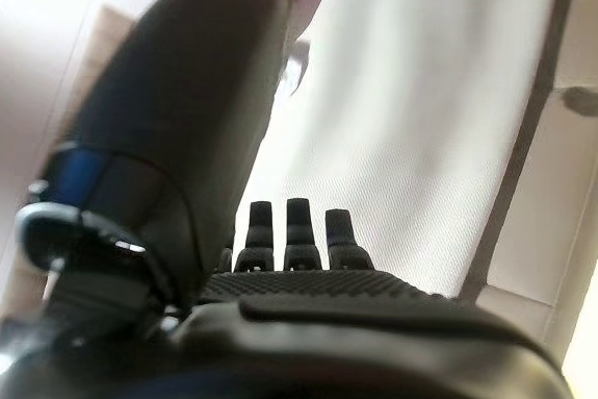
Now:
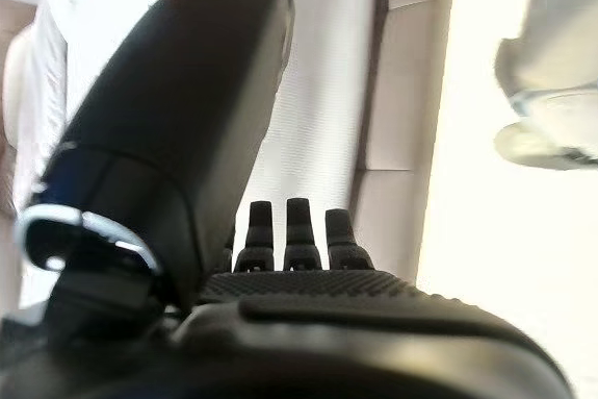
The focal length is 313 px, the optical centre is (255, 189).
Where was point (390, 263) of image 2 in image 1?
out of view
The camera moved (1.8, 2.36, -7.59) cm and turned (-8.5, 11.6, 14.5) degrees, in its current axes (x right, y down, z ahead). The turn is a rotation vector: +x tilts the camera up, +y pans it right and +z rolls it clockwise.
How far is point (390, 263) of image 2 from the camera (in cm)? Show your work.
In image 1: out of view, so can't triangulate
Depth ≈ 51.3 cm
